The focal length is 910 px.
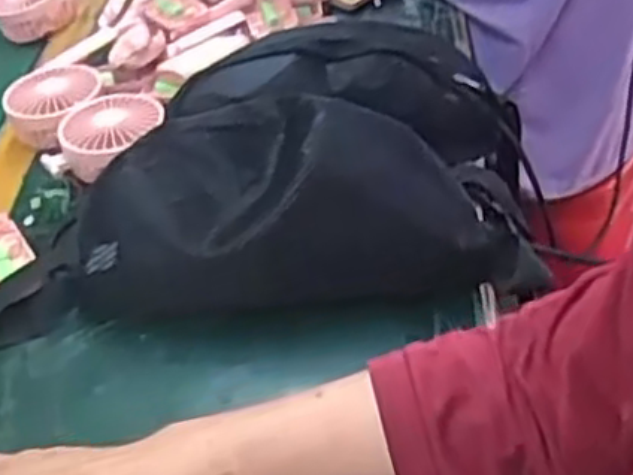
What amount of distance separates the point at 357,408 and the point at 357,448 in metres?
0.020

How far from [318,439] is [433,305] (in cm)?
20.4

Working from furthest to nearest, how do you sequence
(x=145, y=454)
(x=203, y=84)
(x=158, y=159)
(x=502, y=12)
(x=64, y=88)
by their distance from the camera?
(x=502, y=12) → (x=64, y=88) → (x=203, y=84) → (x=158, y=159) → (x=145, y=454)

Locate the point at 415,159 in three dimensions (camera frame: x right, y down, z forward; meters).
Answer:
(0.066, -0.052, 0.607)

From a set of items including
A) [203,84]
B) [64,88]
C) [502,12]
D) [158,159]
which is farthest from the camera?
[502,12]

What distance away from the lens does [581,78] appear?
3.116 feet

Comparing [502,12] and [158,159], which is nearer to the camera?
[158,159]

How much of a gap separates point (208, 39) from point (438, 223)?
13.99 inches

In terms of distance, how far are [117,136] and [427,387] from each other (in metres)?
0.364

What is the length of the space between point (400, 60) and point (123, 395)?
329mm

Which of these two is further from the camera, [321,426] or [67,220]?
[67,220]

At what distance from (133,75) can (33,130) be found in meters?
0.105

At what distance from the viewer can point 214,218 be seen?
585mm

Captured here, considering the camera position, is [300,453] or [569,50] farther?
[569,50]

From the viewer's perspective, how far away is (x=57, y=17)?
95.3 centimetres

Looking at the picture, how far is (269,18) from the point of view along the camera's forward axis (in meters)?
0.865

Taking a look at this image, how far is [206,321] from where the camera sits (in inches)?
24.22

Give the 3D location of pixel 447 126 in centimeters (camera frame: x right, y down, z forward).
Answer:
(10.3, -8.7, 72.1)

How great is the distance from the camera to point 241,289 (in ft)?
1.984

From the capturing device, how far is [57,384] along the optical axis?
0.592m

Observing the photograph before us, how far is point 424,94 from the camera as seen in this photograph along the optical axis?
28.30 inches

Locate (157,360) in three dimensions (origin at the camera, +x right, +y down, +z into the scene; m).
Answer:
(-0.105, 0.081, 0.596)

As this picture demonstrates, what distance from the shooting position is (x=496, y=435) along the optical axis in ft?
1.459
